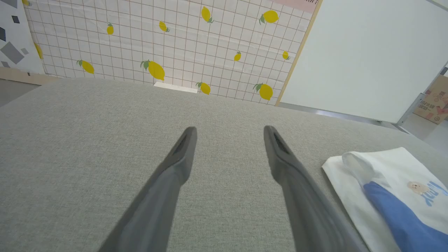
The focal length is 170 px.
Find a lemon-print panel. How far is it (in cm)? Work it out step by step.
Pixel: (175, 46)
Edge pixels: (40, 47), (296, 53)
Size in the image = sqrt((296 - 40)^2 + (53 - 47)^2) = 256 px
True size ≈ 124.8 cm
Distance from the camera = focal length * true size / size in the image = 170 * 124.8 / 256 = 82.9 cm
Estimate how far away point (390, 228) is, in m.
0.169
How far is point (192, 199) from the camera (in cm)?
18.8
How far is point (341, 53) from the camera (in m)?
0.999
